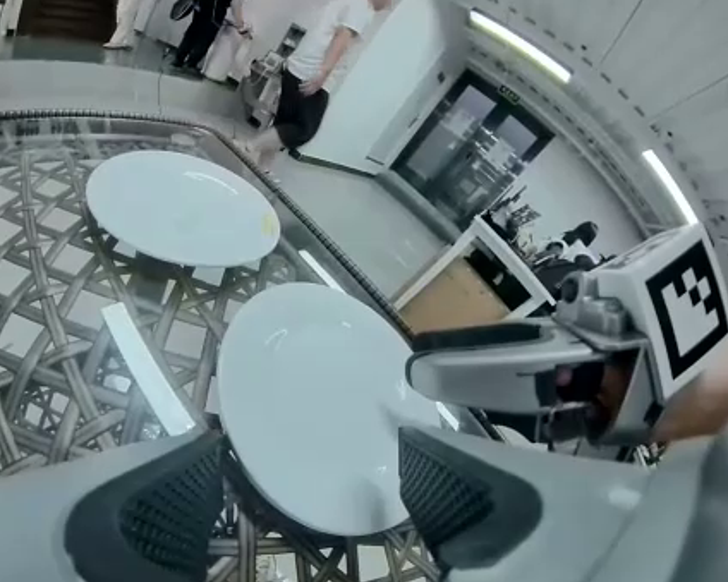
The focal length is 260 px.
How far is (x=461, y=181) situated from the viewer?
4.41 metres

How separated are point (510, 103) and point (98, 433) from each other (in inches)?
219.37

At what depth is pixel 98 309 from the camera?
3.74 inches

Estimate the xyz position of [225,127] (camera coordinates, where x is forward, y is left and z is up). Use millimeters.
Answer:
(2163, 1338, 1704)

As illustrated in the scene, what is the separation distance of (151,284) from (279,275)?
0.10 m

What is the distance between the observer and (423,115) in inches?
161.45

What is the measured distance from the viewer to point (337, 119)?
2653 mm

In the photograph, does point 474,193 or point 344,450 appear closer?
point 344,450

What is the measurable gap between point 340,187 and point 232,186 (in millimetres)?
2901

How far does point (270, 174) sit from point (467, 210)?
3625 mm

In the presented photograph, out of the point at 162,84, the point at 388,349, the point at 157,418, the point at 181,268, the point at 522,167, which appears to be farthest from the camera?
the point at 522,167

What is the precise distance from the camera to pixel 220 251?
0.16 m

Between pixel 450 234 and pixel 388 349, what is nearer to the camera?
pixel 388 349

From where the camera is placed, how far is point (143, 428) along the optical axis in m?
0.08

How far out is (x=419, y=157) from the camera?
451.6 cm

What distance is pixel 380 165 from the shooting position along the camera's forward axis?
4.39 m

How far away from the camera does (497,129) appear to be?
3.97 meters

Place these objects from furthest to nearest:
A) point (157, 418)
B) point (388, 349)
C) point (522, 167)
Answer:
point (522, 167), point (388, 349), point (157, 418)

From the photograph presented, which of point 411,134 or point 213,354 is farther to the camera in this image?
point 411,134

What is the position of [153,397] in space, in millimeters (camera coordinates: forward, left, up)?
(93, 99, -52)

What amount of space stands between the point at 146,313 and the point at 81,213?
0.10 meters

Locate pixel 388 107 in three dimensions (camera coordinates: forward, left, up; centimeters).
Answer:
(319.7, -41.7, 250.8)

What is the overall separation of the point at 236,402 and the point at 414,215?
4508 mm
